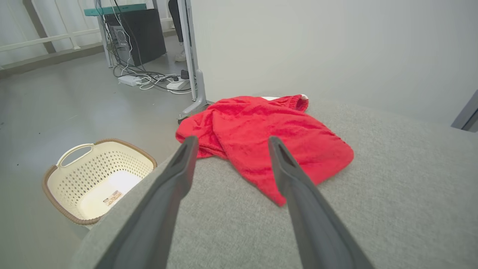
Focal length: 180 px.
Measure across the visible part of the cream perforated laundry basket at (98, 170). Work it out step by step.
Physical span ≈ 27.3 cm
Opposite edges: (57, 209), (128, 143)
Span in pixels = √((128 - 57)² + (209 - 143)²) = 97 px
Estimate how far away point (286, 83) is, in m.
0.732
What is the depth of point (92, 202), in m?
0.592
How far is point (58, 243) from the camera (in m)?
0.538
